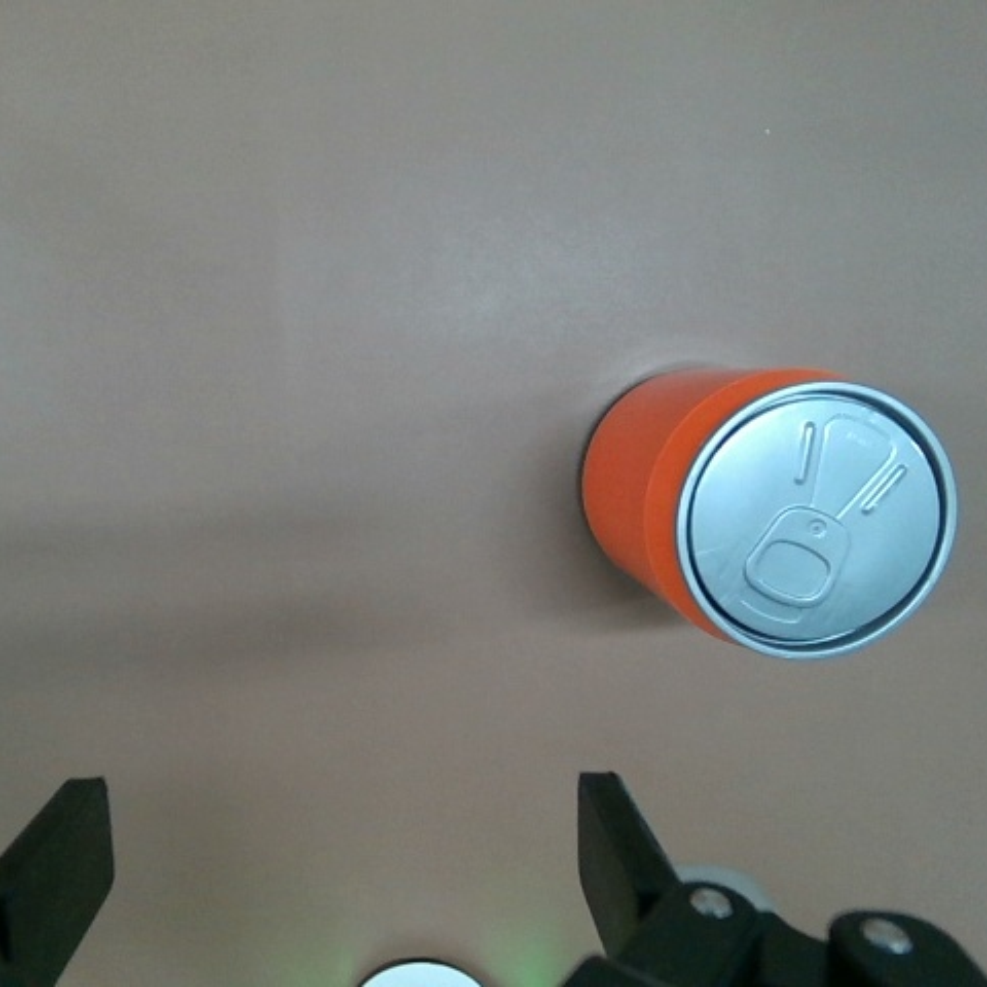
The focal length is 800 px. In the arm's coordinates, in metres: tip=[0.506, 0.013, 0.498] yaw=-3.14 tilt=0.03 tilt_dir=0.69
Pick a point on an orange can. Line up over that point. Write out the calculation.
Orange can: at (770, 533)
Where the gripper would land: (393, 487)
Gap right in the picture ≈ 0.225 m
Gap up in the picture ≈ -0.005 m
Picture right, in the arm's axes = (cos(yaw), sin(yaw)) = (cos(-3.14), sin(-3.14)) = (-1.000, -0.002)
Picture up, in the arm's axes = (-sin(yaw), cos(yaw)) = (0.002, -1.000)
Move = gap right * picture right + gap up * picture up = 0.225 * (-1.000, -0.002) + (-0.005) * (0.002, -1.000) = (-0.225, 0.005) m
Goal = tip + move = (0.506, 0.013) + (-0.225, 0.005) = (0.281, 0.018) m
Length of the move = sqrt((-0.225)^2 + 0.005^2) = 0.225 m
Lined up before moving (within 0.02 m)? 0.225 >= 0.02, so no
